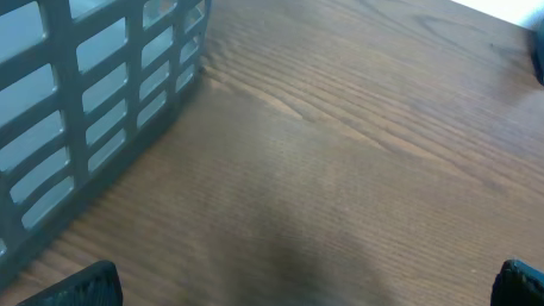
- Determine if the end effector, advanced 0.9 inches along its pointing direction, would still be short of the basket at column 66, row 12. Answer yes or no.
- Yes.
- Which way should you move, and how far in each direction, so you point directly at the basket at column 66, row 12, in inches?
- Left 2.9 inches / up 2.2 inches.
